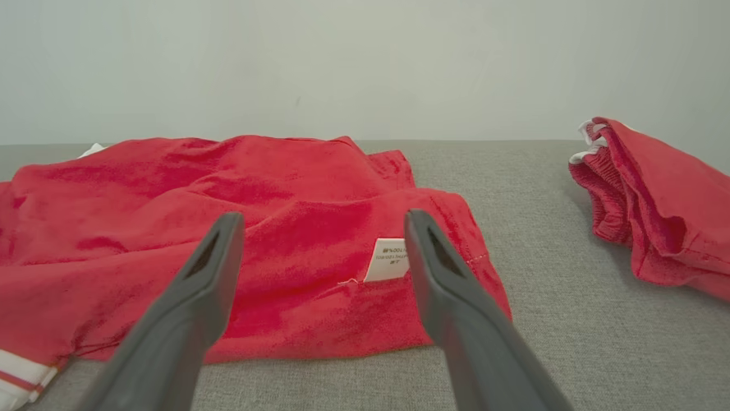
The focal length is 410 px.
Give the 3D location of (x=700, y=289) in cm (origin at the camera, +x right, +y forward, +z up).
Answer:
(20.6, 25.0, -5.2)

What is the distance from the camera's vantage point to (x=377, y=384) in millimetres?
206

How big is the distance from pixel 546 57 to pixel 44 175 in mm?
645

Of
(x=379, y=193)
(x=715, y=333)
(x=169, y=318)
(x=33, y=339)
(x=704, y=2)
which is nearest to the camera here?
(x=169, y=318)

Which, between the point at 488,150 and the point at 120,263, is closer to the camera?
the point at 120,263

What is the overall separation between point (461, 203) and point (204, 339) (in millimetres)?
195

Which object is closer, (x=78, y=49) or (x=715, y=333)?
(x=715, y=333)

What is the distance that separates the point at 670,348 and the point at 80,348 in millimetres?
328

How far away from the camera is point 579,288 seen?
0.260 meters

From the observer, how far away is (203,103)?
25.63 inches

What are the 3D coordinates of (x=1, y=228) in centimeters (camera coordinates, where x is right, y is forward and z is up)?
(-29.9, 29.9, -1.9)

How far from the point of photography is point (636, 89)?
61.7 cm

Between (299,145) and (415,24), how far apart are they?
33.0 cm

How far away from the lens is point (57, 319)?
202 mm

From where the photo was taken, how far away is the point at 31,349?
0.648 feet

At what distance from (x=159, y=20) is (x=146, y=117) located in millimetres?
166

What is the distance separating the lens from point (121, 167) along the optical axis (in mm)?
336

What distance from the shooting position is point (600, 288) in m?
0.259

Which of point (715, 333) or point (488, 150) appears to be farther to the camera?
point (488, 150)

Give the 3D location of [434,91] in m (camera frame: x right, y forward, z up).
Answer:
(0.108, 0.629, 0.178)

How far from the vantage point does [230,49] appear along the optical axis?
0.608 m

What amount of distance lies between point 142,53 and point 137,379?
696 millimetres

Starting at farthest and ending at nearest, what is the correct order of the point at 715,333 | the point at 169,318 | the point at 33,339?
the point at 715,333 > the point at 33,339 > the point at 169,318
